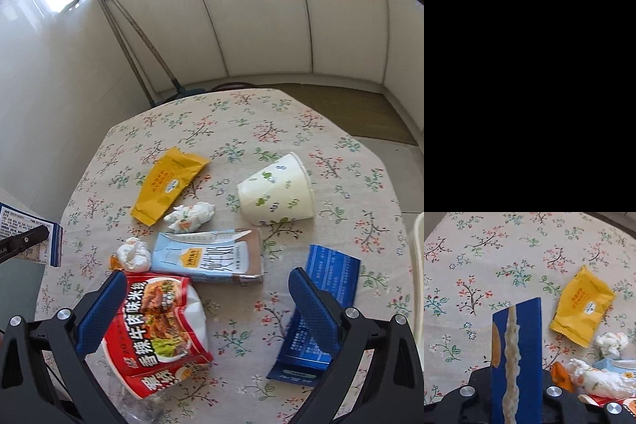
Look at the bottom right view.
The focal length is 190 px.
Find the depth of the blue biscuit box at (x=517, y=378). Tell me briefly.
Somewhere near 6.9 centimetres.
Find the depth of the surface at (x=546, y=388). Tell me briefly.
Somewhere near 8.1 centimetres.
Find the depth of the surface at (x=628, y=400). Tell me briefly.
Somewhere near 17.6 centimetres.
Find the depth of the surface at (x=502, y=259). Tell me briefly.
Somewhere near 28.6 centimetres.
